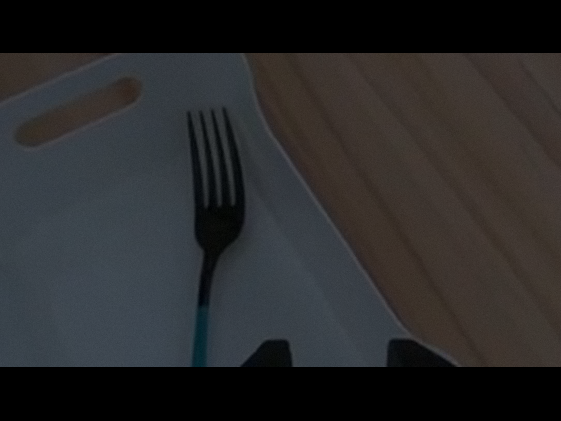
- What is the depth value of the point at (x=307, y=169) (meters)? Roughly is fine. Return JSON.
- {"value_m": 0.35}
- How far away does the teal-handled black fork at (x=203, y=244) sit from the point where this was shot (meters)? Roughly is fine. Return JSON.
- {"value_m": 0.32}
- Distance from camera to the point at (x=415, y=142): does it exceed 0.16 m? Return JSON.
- {"value": true}
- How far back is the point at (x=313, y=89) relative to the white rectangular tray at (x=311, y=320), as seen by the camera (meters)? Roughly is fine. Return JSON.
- {"value_m": 0.07}
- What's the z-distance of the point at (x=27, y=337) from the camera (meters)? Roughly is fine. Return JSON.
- {"value_m": 0.30}
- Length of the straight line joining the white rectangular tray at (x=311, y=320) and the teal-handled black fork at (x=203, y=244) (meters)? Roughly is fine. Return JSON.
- {"value_m": 0.06}
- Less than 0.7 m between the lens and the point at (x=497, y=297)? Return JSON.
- {"value": true}
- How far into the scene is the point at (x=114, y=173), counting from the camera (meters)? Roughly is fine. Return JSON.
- {"value_m": 0.33}
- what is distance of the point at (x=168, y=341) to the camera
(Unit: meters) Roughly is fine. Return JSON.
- {"value_m": 0.30}
